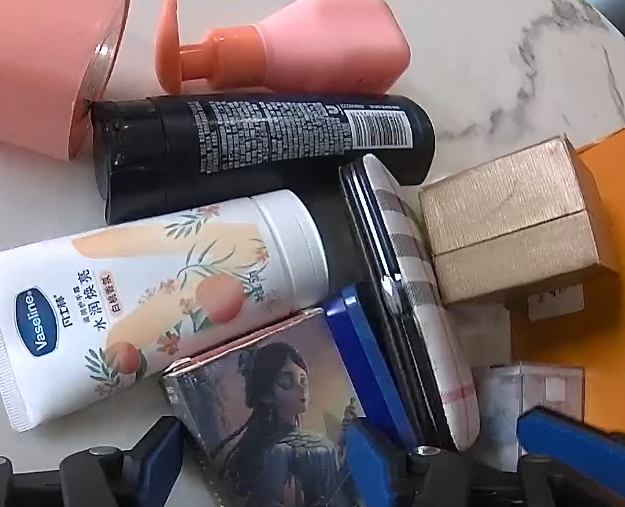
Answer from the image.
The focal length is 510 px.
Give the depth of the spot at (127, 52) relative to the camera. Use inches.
Approx. 7.7 inches.
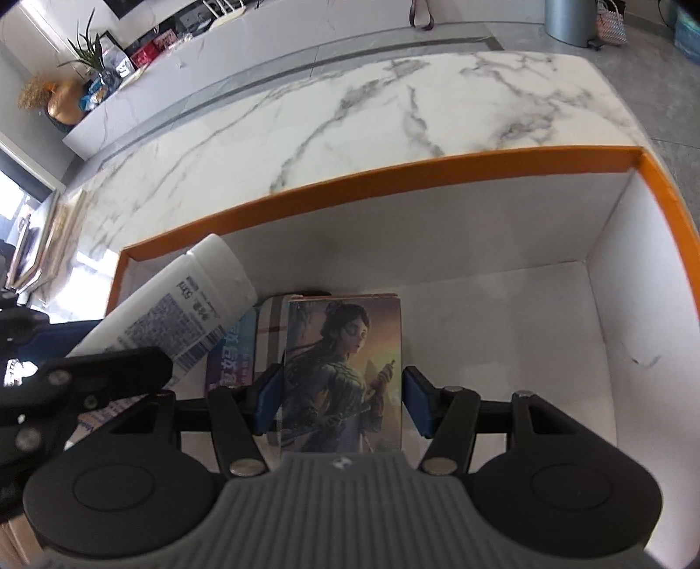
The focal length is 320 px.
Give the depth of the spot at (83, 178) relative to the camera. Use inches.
Approx. 66.9 inches.
